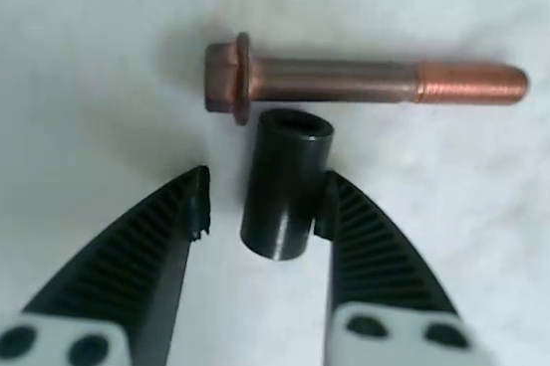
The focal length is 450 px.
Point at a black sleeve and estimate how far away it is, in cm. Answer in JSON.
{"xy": [287, 184], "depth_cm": 11.2}
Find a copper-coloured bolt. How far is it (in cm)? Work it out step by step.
Position in the image: (365, 82)
Edge pixels: (204, 79), (527, 79)
Size in pixels = 527 − 204 = 323 px
Actual size ≈ 7.8 cm
Distance from the camera = focal length × actual size / size in pixels = 450 × 7.8 / 323 = 10.9 cm
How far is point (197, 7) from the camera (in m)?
0.110
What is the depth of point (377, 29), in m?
0.109
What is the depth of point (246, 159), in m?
0.124
